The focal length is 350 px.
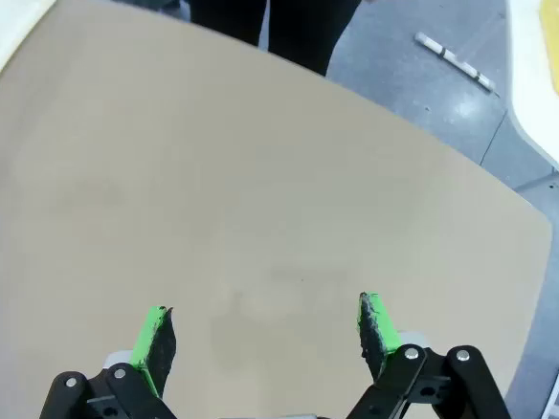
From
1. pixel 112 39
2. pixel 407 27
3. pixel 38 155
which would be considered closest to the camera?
pixel 38 155

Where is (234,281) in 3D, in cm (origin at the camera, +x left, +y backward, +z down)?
(3.4, -25.7, 5.5)

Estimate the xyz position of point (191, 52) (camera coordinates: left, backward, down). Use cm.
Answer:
(7.8, -27.9, -14.1)

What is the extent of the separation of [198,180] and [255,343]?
0.135 meters

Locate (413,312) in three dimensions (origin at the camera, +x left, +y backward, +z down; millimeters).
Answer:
(-119, -282, 91)

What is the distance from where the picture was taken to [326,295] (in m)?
0.269

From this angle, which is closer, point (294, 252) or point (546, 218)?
point (294, 252)

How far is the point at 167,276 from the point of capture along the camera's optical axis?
0.248 m

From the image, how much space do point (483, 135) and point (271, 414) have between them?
4.150ft

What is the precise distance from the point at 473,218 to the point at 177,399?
1.043 ft

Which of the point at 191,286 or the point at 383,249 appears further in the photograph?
the point at 383,249

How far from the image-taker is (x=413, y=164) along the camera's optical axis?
30.4 cm

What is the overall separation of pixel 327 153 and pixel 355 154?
0.085 feet

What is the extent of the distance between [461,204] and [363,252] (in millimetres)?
122

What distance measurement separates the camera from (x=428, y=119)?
3.566 feet

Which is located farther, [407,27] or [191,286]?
[407,27]

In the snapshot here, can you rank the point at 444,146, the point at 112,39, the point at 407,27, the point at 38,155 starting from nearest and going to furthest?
the point at 38,155
the point at 112,39
the point at 444,146
the point at 407,27

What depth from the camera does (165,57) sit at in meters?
0.274

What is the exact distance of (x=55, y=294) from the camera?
0.227 m

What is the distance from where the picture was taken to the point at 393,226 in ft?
0.951

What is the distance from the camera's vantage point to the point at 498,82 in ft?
3.935

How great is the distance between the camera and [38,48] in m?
0.251

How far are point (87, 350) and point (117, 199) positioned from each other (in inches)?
4.87
